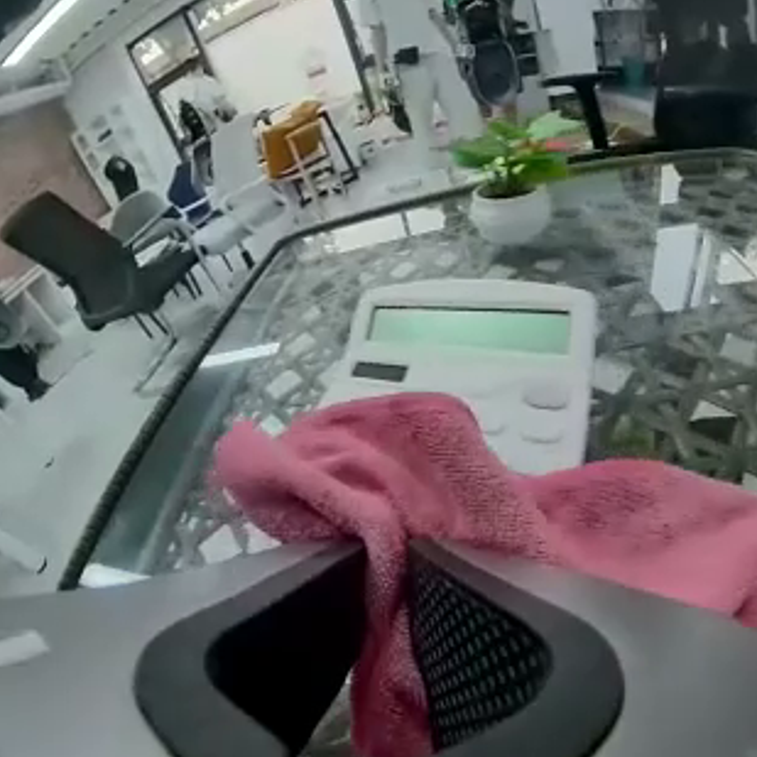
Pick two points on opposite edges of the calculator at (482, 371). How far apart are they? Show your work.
Real span ≈ 11.9 cm
Edge pixels: (343, 357), (592, 383)
Span in the image = √((592 - 343)² + (383 - 357)²) = 250 px
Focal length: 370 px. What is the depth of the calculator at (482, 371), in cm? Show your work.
Depth = focal length × real span / span in the image = 370 × 11.9 / 250 = 17.6 cm
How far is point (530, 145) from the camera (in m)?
0.23
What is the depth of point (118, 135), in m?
3.51
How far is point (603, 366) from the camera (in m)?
0.19
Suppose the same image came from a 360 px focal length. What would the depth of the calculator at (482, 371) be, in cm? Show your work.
Depth = focal length × real span / span in the image = 360 × 11.9 / 250 = 17.1 cm
